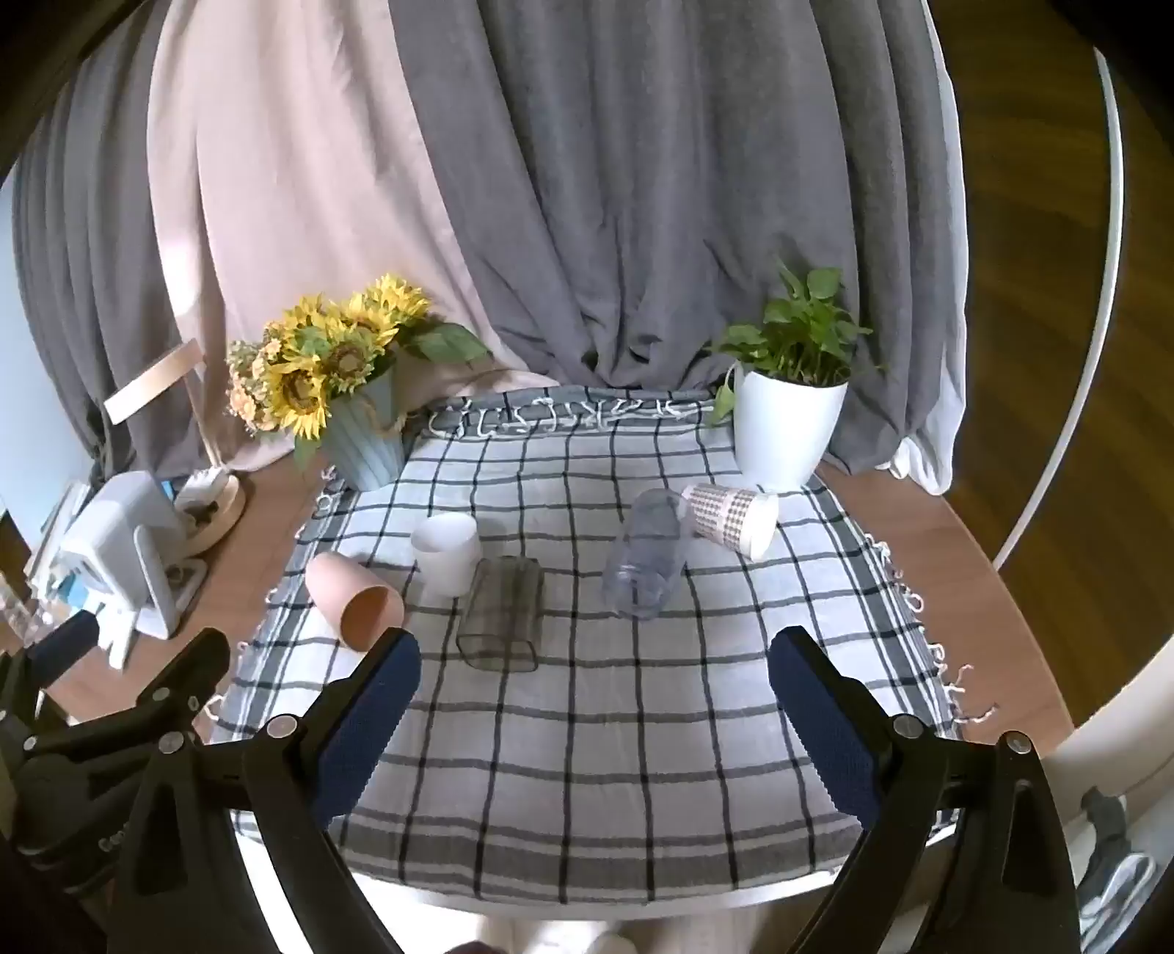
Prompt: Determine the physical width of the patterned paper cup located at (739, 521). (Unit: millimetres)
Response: I'd estimate 59 mm.

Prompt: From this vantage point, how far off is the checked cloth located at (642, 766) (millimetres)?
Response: I'd estimate 304 mm.

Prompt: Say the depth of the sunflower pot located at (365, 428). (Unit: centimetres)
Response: It's roughly 51.9 cm from the lens.

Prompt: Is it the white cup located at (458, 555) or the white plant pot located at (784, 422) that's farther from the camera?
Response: Probably the white plant pot.

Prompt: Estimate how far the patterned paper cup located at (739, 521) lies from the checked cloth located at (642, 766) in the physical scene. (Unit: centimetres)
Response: I'd say 24.5 cm.

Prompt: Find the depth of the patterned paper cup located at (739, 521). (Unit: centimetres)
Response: 42.7 cm, roughly.

